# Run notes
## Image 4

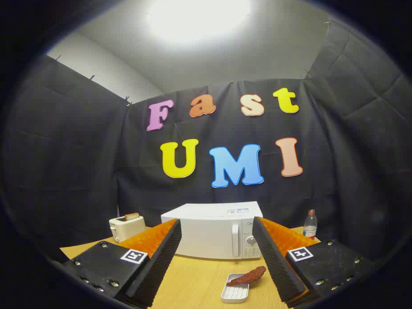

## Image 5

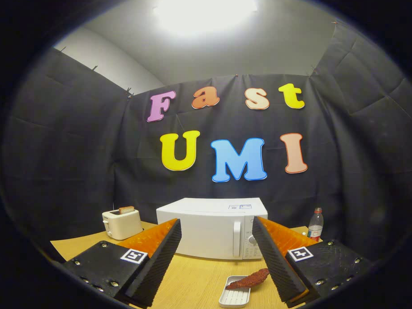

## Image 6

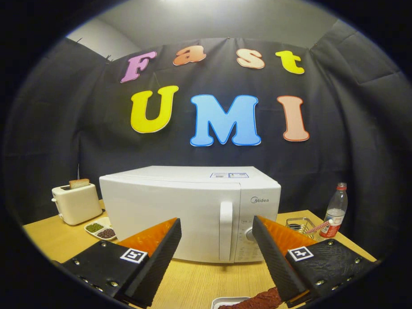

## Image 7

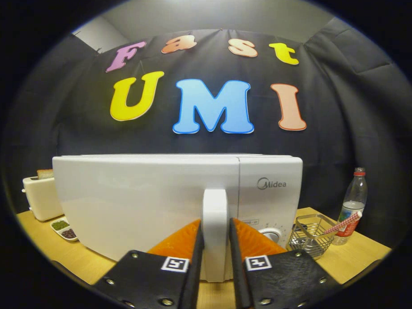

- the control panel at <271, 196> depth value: 13 centimeters
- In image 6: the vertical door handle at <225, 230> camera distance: 21 centimeters
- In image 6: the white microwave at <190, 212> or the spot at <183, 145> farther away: The spot at <183, 145>
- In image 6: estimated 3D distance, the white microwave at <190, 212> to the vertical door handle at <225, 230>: 7 centimeters
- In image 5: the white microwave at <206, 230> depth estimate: 42 centimeters
